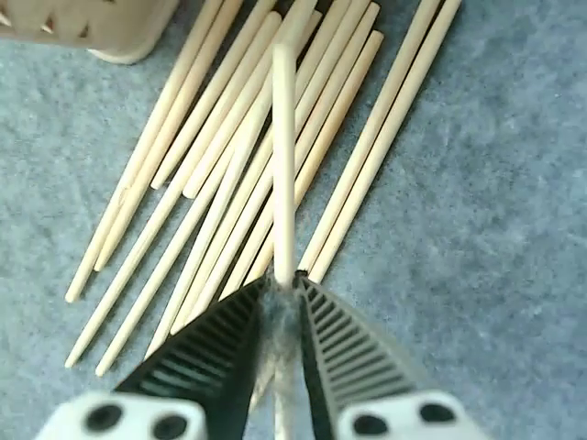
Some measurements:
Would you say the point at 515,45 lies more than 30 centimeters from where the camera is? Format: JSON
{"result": false}

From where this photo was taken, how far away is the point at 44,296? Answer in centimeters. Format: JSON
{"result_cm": 20.9}

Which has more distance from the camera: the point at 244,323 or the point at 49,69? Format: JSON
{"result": "point at 49,69"}

